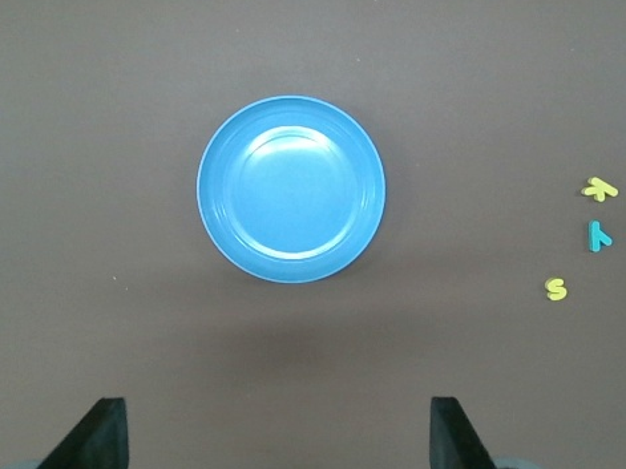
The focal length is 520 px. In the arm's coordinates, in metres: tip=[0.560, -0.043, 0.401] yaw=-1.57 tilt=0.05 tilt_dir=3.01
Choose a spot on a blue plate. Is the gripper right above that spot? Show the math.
Blue plate: pixel (291, 178)
Spot straight below the gripper: (305, 222)
Gap right in the picture ≈ -0.014 m
Gap up in the picture ≈ 0.048 m
Picture right, in the arm's axes = (cos(yaw), sin(yaw)) = (cos(-1.57), sin(-1.57)) = (0.001, -1.000)
Picture up, in the arm's axes = (-sin(yaw), cos(yaw)) = (1.000, 0.001)
Move = gap right × picture right + gap up × picture up = -0.014 × (0.001, -1.000) + 0.048 × (1.000, 0.001) = (0.048, 0.014) m
Goal = tip + move = (0.560, -0.043) + (0.048, 0.014) = (0.608, -0.029) m
Distance to move = √(0.048² + 0.014²) = 0.050 m
Lined up (within 0.02 m)? 0.050 ≥ 0.02, so no
